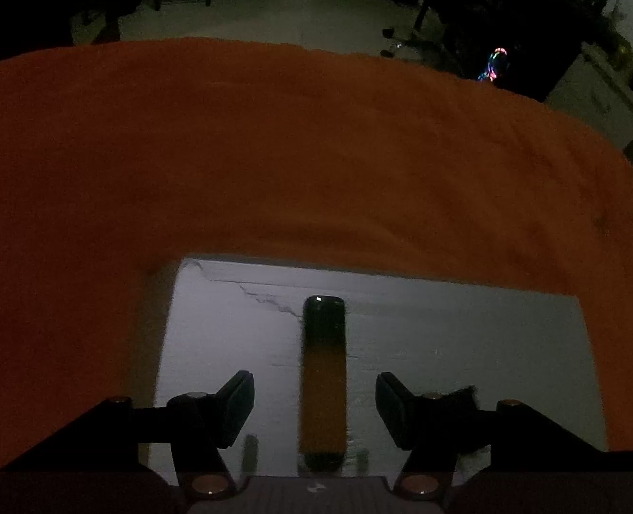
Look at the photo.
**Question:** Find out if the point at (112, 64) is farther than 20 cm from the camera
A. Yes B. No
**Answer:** A

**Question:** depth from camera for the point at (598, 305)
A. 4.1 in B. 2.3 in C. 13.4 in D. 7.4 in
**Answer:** C

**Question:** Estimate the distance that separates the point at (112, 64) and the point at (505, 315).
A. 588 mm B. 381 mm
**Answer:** A

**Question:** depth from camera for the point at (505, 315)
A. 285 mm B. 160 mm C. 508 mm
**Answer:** A

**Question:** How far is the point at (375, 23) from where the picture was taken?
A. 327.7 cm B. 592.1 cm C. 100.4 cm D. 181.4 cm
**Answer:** D

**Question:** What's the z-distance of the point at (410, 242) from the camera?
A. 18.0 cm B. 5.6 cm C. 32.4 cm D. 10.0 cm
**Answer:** C

